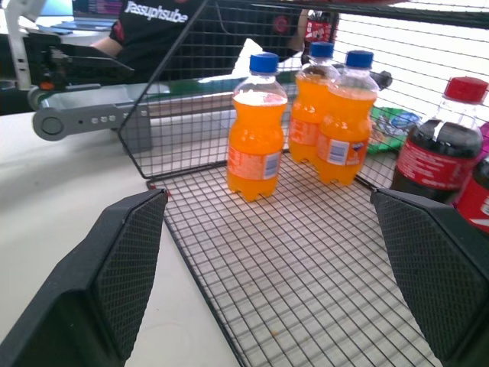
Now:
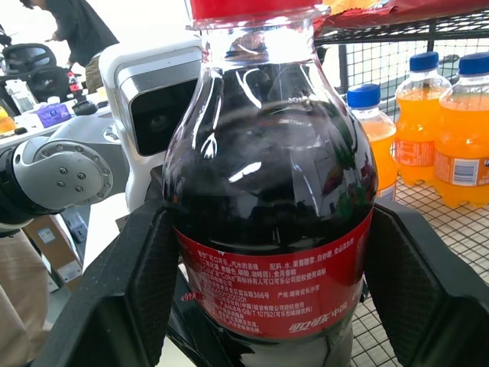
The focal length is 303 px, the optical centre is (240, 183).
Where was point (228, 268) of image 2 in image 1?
moved
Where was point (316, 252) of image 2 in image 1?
moved
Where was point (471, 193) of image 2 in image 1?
[340, 172]
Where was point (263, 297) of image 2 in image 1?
moved
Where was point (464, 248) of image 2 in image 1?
[326, 215]
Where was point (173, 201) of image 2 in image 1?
moved
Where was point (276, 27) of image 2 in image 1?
out of view
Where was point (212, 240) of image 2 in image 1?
moved
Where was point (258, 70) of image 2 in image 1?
moved
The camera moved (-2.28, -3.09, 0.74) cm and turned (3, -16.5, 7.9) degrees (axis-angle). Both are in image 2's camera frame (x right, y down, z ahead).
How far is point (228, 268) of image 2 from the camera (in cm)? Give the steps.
Match in image 1: it moved, so can't triangulate
Estimated depth ~ 6.9 cm
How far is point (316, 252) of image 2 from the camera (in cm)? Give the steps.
Match in image 1: it moved, so can't triangulate
Estimated depth ~ 6.6 cm
